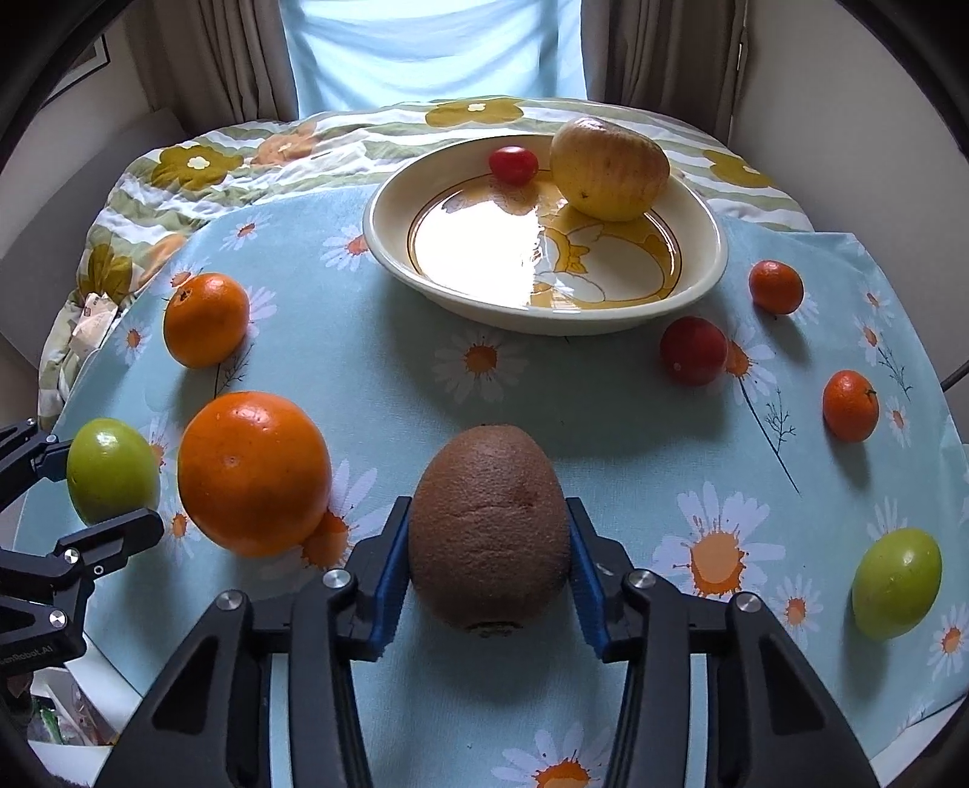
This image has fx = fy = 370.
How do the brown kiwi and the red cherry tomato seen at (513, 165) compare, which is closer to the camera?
The brown kiwi.
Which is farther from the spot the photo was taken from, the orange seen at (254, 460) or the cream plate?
The cream plate.
